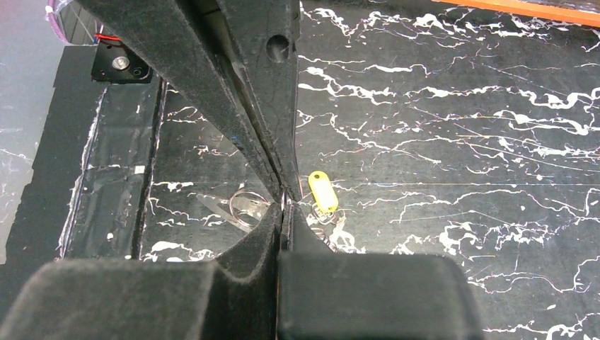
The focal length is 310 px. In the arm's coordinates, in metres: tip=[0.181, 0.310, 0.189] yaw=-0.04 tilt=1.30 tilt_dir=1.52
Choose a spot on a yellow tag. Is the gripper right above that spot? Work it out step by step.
Yellow tag: at (319, 183)
Where the gripper would land: (281, 262)
Offset right in the picture: about 0.040 m
Offset up in the picture: about 0.083 m
Picture right, in the arm's axes = (cos(yaw), sin(yaw)) = (cos(-0.04), sin(-0.04)) = (0.999, -0.040)
Picture up, in the arm's axes = (-sin(yaw), cos(yaw)) = (0.040, 0.999)
Move = offset right * picture right + offset up * picture up = 0.040 * (0.999, -0.040) + 0.083 * (0.040, 0.999) = (0.043, 0.081) m
New position = tip + move = (0.181, 0.310) + (0.043, 0.081) = (0.224, 0.391) m
Length of the move = sqrt(0.043^2 + 0.081^2) = 0.092 m
Lined up (within 0.02 m)? 0.092 >= 0.02, so no
